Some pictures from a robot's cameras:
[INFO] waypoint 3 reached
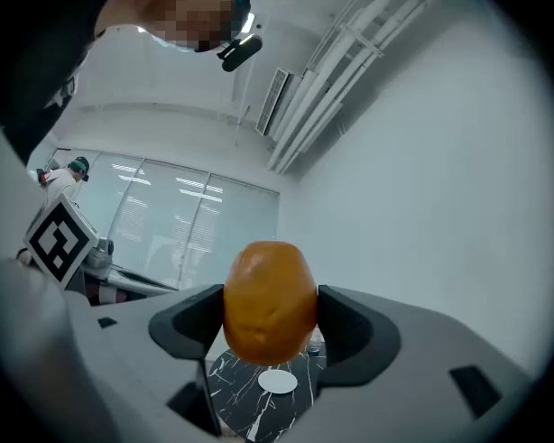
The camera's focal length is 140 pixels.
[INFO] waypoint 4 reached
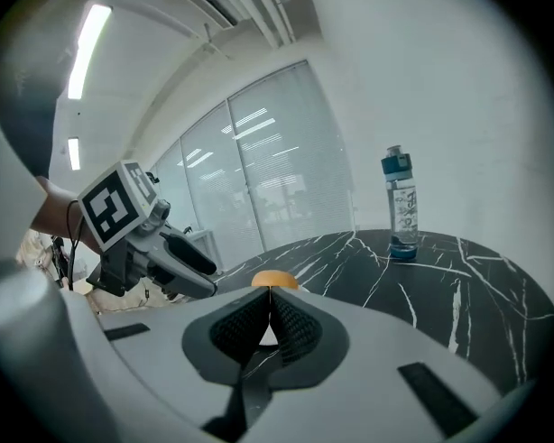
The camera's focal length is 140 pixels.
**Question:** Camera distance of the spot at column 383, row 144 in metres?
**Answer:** From where the picture was taken, the spot at column 383, row 144 is about 0.93 m away.

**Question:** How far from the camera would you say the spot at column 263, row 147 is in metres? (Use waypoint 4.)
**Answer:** From the lens, the spot at column 263, row 147 is about 1.39 m away.

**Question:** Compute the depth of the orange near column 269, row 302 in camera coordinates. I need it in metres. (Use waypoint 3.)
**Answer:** The orange near column 269, row 302 sits 0.07 m from the camera.

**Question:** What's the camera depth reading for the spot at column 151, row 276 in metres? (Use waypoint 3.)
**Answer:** The estimated depth of the spot at column 151, row 276 from the camera is 1.16 m.

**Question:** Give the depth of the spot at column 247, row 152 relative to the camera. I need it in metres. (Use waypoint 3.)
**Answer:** Seen from the camera, the spot at column 247, row 152 lies at a depth of 2.15 m.

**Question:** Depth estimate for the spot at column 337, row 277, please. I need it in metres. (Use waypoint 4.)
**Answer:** Measured from the camera, the spot at column 337, row 277 is 0.29 m away.

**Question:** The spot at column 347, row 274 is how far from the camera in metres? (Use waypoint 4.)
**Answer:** Along the camera's viewing axis, the spot at column 347, row 274 is 0.29 m out.

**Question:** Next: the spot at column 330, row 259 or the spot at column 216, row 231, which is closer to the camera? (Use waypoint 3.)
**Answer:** Of the two, the spot at column 330, row 259 and the spot at column 216, row 231, the one nearest the camera is the spot at column 330, row 259.

